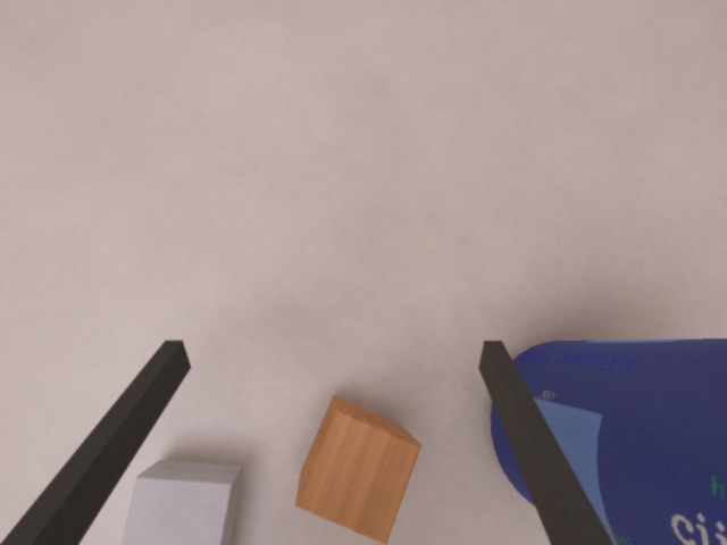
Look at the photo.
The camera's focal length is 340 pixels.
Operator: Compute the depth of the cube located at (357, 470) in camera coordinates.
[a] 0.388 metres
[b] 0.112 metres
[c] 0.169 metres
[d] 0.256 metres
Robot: b
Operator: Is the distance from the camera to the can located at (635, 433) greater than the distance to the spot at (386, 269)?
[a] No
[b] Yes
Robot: a
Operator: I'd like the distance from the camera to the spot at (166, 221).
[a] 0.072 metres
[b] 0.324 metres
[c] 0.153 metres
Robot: c
